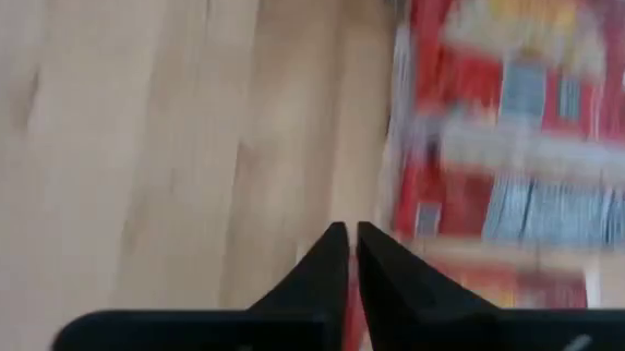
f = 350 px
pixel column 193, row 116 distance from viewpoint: 0.18 metres
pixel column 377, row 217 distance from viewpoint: 0.19 metres
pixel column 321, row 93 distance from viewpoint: 0.19 metres
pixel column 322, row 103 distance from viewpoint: 0.19 metres
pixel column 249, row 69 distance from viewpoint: 0.18 metres
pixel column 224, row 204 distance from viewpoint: 0.17 metres
